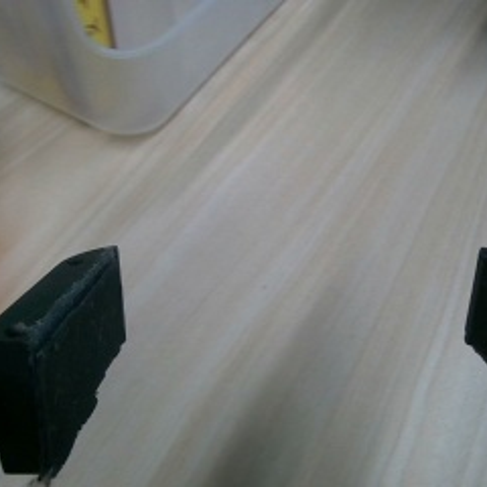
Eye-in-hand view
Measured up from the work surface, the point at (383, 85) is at 0.0 inches.
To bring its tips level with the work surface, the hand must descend 2.1 inches.
